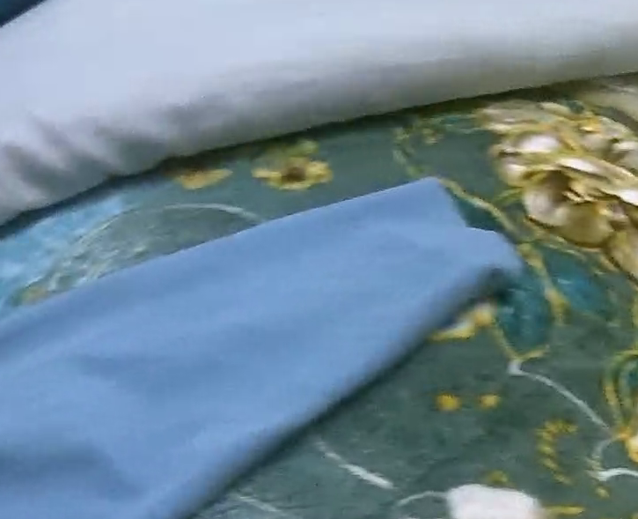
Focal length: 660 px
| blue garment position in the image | column 68, row 372 |
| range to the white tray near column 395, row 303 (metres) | not in this picture |
